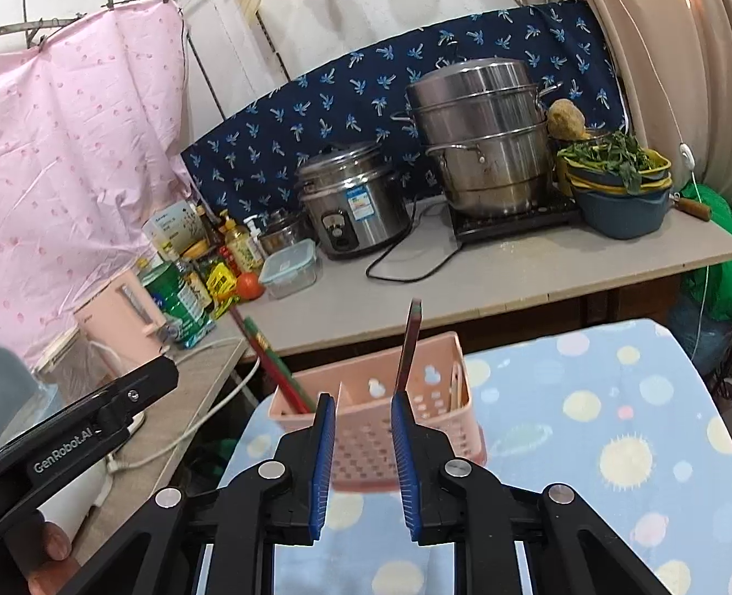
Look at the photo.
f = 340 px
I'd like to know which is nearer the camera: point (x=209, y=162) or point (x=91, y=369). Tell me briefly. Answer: Looks like point (x=91, y=369).
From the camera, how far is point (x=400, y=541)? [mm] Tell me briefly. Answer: Somewhere near 279 millimeters.
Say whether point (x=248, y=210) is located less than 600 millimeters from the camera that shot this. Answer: nope
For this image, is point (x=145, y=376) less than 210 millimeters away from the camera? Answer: yep
